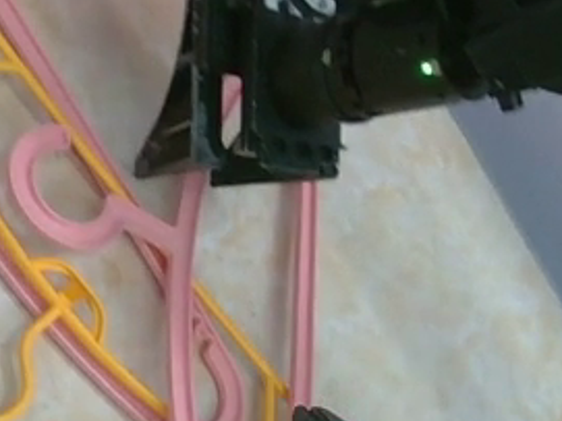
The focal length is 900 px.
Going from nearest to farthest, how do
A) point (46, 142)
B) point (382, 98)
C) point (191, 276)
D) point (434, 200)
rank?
point (382, 98) → point (46, 142) → point (191, 276) → point (434, 200)

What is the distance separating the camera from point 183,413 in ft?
1.644

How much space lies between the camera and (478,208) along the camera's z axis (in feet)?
2.720

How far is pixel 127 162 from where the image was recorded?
58.4 centimetres

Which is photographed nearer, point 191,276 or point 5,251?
point 5,251

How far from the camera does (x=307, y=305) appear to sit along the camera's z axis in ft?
2.039

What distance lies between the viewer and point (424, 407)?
2.207 ft

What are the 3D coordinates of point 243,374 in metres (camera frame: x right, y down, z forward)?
(-0.024, 0.104, 0.571)

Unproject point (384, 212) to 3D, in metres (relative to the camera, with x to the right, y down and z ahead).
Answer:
(0.076, 0.003, 0.740)

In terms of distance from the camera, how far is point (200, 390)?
1.781ft

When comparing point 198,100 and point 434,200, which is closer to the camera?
point 198,100

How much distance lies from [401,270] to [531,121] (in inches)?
10.48

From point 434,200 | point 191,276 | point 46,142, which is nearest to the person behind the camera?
point 46,142

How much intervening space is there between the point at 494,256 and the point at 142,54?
0.357m

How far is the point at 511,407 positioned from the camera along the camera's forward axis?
740 mm

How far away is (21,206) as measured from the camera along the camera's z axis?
1.570 feet

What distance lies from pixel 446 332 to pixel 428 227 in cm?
9.1

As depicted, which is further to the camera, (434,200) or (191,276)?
(434,200)

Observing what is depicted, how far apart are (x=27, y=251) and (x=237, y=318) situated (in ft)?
0.498

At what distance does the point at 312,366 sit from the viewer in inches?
23.83

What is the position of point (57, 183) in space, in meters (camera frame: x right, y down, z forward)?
(-0.136, -0.017, 0.539)

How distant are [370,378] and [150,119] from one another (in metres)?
0.236

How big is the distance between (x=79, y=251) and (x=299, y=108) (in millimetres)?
149
